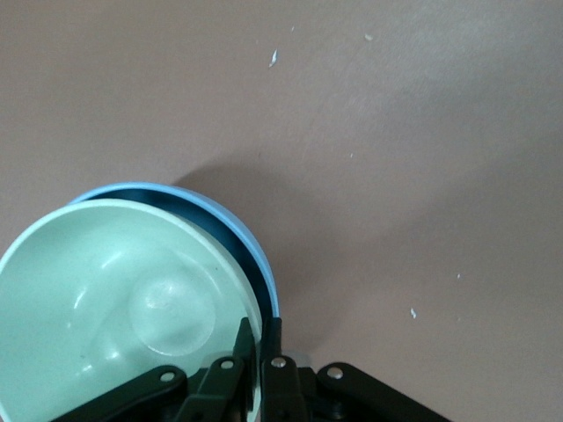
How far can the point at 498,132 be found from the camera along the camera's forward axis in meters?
0.21

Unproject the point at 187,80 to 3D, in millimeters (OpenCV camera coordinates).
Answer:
(-61, -84, 216)

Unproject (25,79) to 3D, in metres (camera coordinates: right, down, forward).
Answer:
(-0.171, -0.088, 0.223)

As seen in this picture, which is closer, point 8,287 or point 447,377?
point 8,287

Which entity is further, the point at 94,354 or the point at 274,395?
the point at 94,354

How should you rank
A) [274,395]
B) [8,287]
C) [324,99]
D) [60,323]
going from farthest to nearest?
1. [324,99]
2. [60,323]
3. [8,287]
4. [274,395]

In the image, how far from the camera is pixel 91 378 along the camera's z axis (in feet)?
0.58

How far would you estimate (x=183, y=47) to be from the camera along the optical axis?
0.21 metres

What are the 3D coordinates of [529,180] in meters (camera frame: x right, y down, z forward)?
(0.152, -0.020, 0.208)

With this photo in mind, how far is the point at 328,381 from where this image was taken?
0.10m

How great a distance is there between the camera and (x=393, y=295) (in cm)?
22.2

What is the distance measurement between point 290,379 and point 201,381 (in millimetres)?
28

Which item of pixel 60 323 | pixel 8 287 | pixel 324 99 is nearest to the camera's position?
pixel 8 287

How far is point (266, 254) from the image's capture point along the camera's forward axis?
0.23 metres

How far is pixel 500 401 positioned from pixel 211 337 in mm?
196

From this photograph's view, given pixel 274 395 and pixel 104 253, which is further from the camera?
pixel 104 253

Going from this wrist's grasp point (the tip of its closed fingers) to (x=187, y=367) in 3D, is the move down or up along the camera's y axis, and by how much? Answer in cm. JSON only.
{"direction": "down", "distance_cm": 2.7}

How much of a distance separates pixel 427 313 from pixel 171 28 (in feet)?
0.81

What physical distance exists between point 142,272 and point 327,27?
0.18 meters

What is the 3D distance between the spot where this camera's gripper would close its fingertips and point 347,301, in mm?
81

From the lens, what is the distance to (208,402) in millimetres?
90

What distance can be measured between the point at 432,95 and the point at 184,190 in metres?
0.16

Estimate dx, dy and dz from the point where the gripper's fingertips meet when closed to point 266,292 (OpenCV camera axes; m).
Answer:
(0.001, -0.015, 0.026)

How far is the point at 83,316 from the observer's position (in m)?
0.18

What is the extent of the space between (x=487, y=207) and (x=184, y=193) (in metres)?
0.18

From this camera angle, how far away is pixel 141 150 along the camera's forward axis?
224mm

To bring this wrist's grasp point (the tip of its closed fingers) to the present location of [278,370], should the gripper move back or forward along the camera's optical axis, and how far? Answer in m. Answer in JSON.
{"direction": "back", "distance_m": 0.051}
